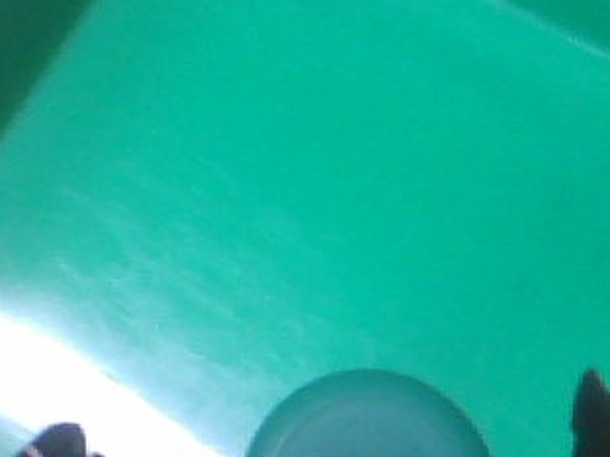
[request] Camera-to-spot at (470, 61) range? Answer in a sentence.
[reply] The camera depth at the spot at (470, 61) is 0.252 m.
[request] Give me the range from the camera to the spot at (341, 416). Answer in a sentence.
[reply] As far as I can tell, the spot at (341, 416) is 0.146 m from the camera.
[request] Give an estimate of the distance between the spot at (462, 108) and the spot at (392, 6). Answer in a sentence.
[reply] Measured in 3D, the distance from the spot at (462, 108) to the spot at (392, 6) is 0.034 m.
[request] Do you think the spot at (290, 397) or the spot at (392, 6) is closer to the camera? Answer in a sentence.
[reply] In the depth comparison of the spot at (290, 397) and the spot at (392, 6), the closer one is the spot at (290, 397).
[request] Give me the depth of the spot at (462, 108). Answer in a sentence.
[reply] The spot at (462, 108) has a depth from the camera of 0.248 m.
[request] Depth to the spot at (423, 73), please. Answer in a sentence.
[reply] The camera depth at the spot at (423, 73) is 0.251 m.
